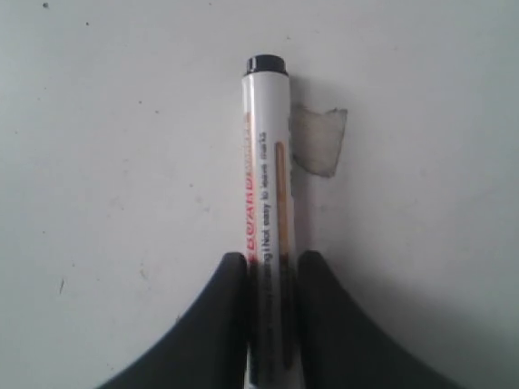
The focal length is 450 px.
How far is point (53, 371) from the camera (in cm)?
12.7
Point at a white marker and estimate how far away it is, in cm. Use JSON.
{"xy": [265, 81], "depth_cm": 11.8}
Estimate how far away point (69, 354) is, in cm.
12.7
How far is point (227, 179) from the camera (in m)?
0.13
